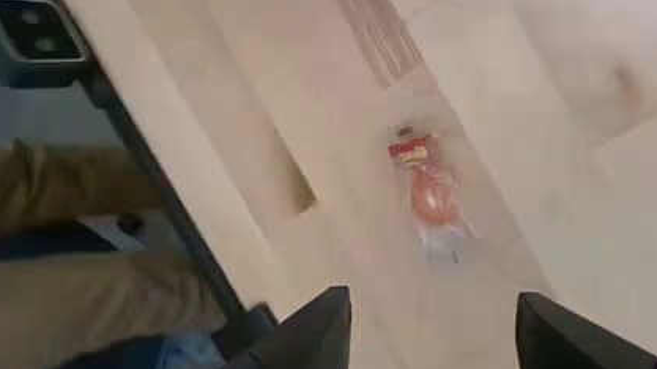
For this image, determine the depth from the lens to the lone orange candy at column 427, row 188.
The estimated depth of the lone orange candy at column 427, row 188 from the camera is 26.4 cm.
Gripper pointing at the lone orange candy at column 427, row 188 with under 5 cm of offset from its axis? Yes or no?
yes
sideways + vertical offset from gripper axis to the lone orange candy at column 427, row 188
In the gripper's frame, pointing the fingers straight at the lone orange candy at column 427, row 188 calls for a shift of 0.8 cm to the right and 2.1 cm down.
